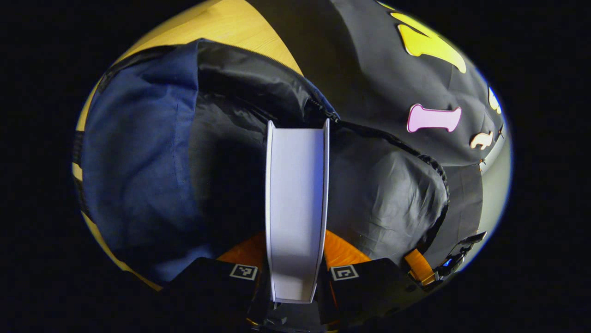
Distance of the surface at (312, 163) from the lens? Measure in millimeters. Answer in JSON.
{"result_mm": 90}
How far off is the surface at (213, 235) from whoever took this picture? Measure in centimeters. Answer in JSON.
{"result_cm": 10.3}
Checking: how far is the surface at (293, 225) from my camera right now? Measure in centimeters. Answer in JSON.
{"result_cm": 8.9}
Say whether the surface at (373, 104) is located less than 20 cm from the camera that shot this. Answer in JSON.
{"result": false}
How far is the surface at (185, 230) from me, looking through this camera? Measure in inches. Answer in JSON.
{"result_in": 3.2}
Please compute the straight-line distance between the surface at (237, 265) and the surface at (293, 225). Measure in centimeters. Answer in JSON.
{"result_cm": 4.6}
